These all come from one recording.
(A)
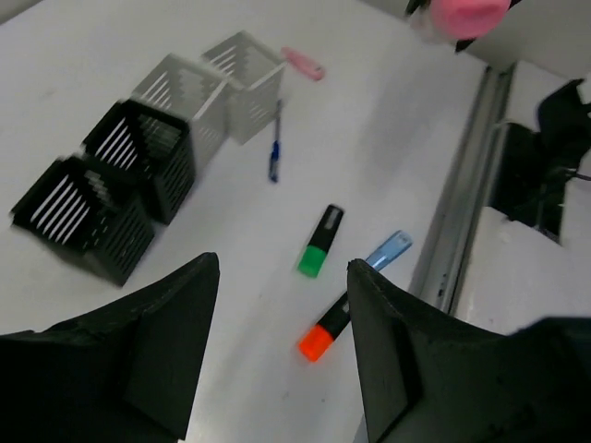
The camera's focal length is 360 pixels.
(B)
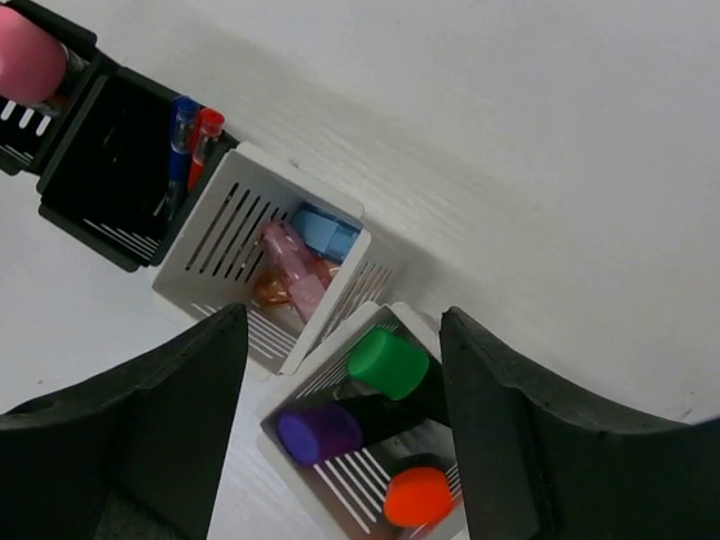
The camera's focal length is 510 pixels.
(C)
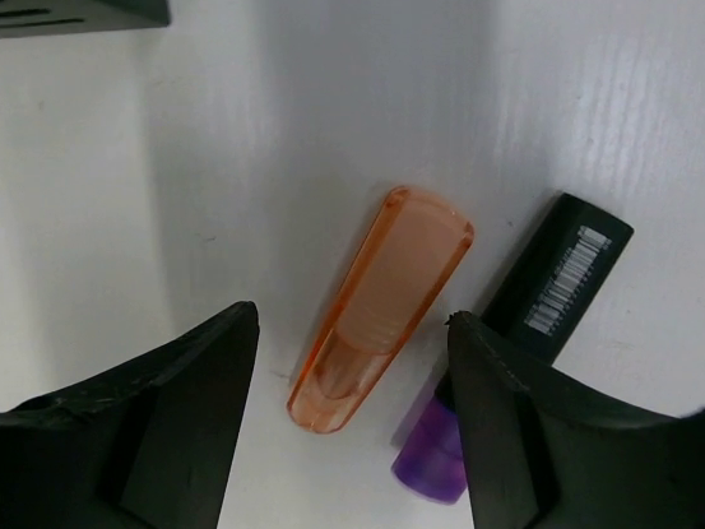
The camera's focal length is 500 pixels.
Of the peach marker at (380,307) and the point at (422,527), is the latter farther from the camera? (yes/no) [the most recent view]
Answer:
Yes
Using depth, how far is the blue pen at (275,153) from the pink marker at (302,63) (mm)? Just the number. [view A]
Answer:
195
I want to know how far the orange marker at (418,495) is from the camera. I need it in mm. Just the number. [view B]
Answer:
199
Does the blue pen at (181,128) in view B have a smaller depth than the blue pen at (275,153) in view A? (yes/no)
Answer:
Yes
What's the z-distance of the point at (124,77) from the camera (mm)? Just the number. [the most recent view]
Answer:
138
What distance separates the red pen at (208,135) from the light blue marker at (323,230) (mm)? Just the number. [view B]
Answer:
91
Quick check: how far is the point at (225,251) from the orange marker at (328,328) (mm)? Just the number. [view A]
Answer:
150
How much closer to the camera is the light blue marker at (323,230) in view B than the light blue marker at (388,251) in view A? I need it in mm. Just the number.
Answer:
172
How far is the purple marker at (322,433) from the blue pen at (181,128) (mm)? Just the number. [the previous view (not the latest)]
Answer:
151
